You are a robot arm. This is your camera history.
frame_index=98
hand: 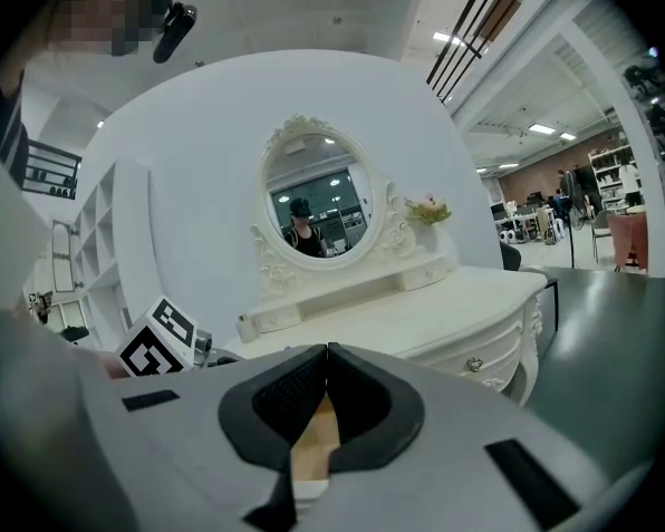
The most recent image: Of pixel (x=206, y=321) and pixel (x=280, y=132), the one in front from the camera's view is pixel (x=280, y=132).
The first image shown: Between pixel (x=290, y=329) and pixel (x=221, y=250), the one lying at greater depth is pixel (x=221, y=250).
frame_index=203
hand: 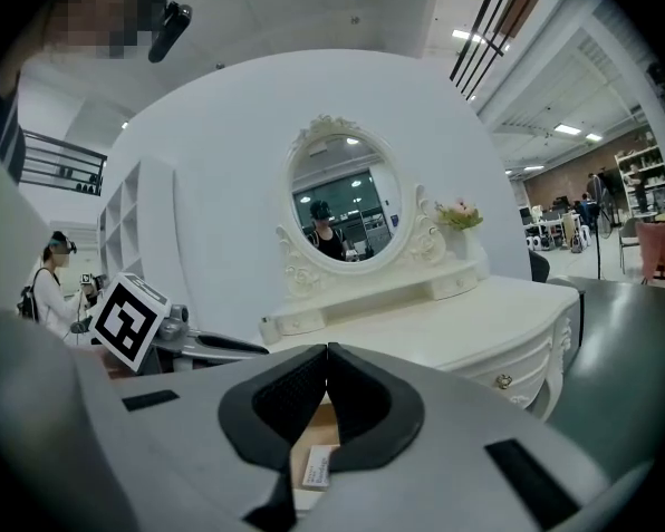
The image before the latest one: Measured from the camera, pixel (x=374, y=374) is 7 centimeters away.
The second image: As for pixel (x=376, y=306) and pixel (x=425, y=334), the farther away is pixel (x=376, y=306).
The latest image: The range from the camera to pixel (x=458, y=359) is 23 centimeters.
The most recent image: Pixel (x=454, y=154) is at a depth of 58 centimeters.
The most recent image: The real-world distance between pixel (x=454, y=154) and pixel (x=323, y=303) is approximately 86 centimeters.
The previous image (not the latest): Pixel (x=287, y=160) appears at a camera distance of 66 centimeters.
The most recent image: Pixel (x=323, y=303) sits 56 centimeters from the camera.
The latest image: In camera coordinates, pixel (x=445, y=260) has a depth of 58 centimeters.
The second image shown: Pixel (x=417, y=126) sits 59 centimeters from the camera.
